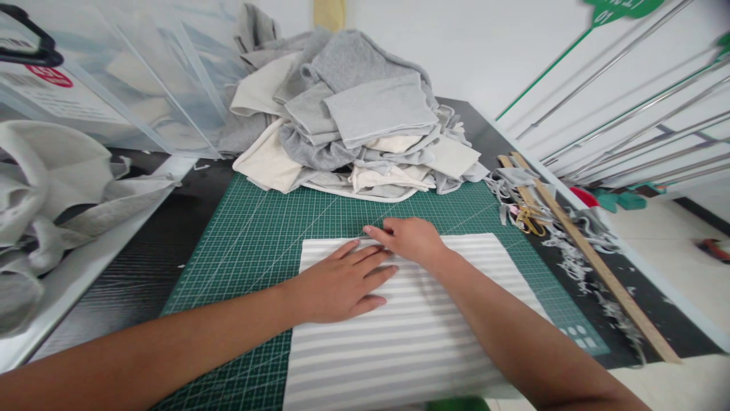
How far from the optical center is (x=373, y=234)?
0.913ft

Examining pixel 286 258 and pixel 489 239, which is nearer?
pixel 286 258

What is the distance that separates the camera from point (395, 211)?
364 mm

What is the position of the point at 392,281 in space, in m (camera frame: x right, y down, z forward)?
(0.048, 0.157, 0.266)

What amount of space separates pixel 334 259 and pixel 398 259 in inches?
4.42

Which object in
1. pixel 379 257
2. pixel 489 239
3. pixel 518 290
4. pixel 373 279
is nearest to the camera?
pixel 373 279

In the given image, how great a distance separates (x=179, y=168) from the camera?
1.124ft

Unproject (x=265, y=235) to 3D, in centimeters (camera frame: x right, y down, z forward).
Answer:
(-15.7, 6.9, 28.9)

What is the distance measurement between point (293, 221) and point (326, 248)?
89mm

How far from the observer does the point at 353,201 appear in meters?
0.36

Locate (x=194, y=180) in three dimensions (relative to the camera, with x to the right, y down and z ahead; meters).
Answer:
(-0.326, -0.061, 0.342)

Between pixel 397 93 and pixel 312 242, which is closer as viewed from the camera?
pixel 312 242

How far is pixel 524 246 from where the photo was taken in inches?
14.46

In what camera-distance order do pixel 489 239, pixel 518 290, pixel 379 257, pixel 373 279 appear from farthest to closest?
pixel 489 239, pixel 518 290, pixel 379 257, pixel 373 279

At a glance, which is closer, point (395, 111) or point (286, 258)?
point (286, 258)

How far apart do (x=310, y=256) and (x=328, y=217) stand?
9.4 cm

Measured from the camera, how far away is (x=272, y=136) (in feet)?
1.05

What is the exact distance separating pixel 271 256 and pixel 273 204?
12.6 centimetres

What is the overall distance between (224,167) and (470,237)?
0.55 meters

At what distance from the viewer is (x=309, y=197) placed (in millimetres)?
353

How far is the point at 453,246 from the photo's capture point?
13.30 inches

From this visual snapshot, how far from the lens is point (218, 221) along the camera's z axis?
0.29m

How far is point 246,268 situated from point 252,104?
1.212 feet
